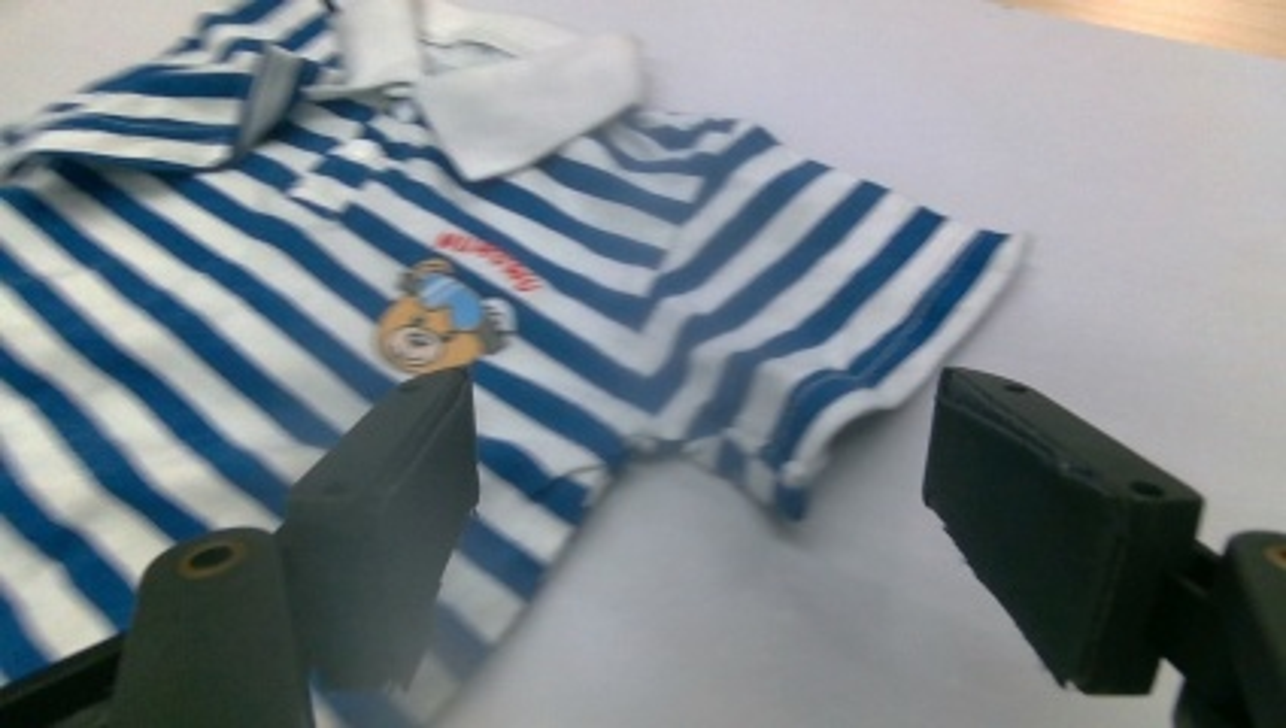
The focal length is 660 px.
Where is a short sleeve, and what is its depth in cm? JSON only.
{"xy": [829, 283], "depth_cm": 18.2}
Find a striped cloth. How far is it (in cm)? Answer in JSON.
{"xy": [729, 295], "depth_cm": 17.9}
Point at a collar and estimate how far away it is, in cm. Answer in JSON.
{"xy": [511, 107], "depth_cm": 21.4}
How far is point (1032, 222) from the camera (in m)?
0.193
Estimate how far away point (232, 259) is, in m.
0.201
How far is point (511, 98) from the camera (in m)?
0.215
